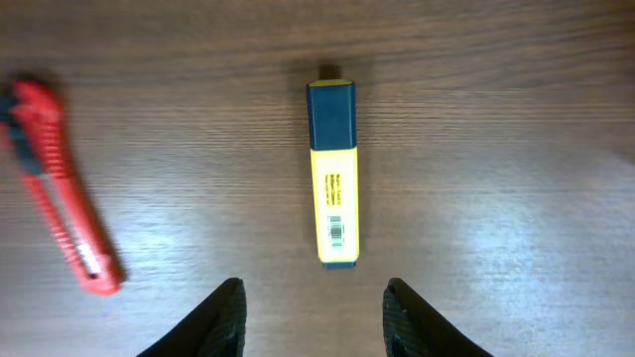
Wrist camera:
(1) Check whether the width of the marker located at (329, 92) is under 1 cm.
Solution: No
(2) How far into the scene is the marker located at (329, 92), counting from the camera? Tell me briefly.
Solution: Along the camera's viewing axis, the marker located at (329, 92) is 6.1 in out.
